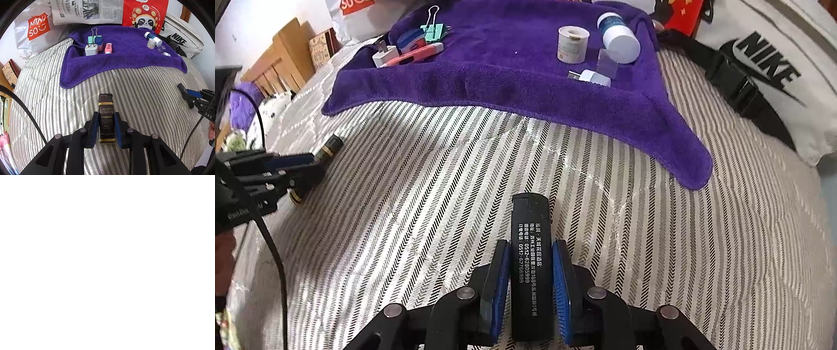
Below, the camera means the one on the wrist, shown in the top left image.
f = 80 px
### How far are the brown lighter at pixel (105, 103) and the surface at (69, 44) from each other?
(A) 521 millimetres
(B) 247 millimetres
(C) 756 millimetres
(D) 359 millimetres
B

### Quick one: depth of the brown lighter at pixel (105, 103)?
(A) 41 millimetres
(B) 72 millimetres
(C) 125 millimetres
C

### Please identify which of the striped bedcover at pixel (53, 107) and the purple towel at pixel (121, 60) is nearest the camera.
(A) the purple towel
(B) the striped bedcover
B

